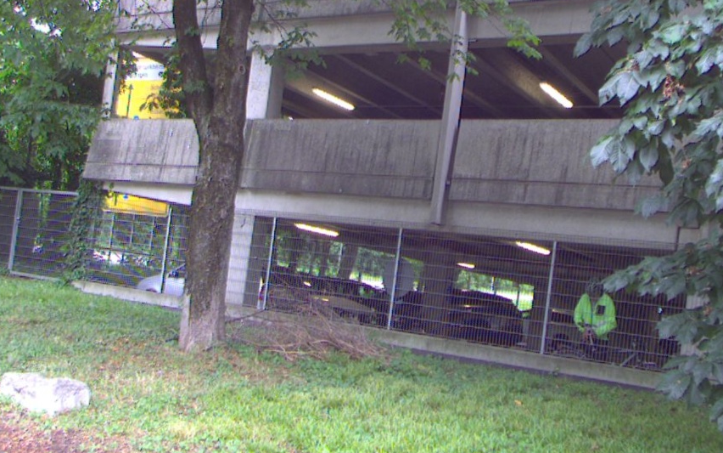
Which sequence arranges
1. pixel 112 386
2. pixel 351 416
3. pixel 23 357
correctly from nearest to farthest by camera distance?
pixel 351 416 → pixel 112 386 → pixel 23 357

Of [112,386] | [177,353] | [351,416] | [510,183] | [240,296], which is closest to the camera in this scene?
[351,416]

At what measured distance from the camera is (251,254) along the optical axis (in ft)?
48.4

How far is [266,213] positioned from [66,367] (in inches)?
280

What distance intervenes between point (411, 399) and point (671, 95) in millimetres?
3997

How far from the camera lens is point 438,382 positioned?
837 cm

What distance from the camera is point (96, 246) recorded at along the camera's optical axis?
56.1 ft

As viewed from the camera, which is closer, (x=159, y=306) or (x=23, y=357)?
(x=23, y=357)

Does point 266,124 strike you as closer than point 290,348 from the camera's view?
No

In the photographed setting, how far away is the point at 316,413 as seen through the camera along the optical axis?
6.61 metres

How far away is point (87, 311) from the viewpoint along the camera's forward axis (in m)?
12.4

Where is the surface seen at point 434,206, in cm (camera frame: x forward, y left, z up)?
(1249, -110, 27)

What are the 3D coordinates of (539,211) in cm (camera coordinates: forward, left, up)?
(1191, -253, 20)

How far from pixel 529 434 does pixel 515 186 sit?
5.83 metres

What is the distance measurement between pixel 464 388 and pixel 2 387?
4280 millimetres

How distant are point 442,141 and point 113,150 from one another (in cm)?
743

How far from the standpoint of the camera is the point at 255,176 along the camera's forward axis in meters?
14.5

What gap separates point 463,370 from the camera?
10.8 meters

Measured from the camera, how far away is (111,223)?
17356 mm

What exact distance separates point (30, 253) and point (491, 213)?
1593 centimetres

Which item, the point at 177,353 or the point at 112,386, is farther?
the point at 177,353

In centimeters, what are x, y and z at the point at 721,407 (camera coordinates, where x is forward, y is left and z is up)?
(472, -207, -100)

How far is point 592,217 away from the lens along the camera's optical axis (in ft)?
37.7
